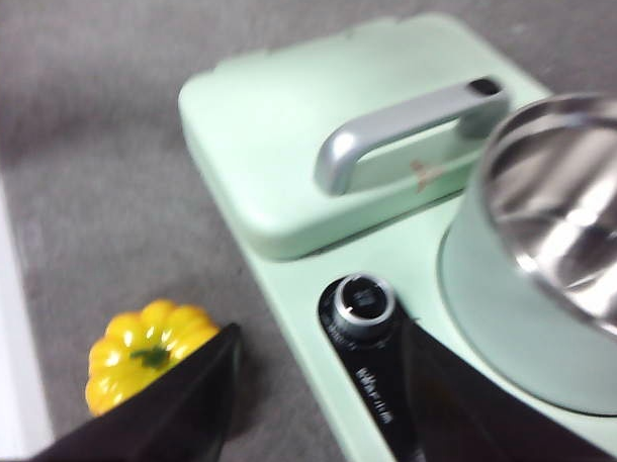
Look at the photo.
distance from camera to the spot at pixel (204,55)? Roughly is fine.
around 51 centimeters
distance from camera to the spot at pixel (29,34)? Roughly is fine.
around 52 centimeters
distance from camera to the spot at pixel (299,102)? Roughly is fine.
around 33 centimeters
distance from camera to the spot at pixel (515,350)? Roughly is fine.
around 23 centimeters
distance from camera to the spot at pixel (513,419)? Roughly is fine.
around 7 centimeters
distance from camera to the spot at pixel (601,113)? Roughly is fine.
around 25 centimeters
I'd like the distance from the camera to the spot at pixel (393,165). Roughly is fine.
around 28 centimeters
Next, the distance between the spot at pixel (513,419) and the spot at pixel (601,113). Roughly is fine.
around 24 centimeters
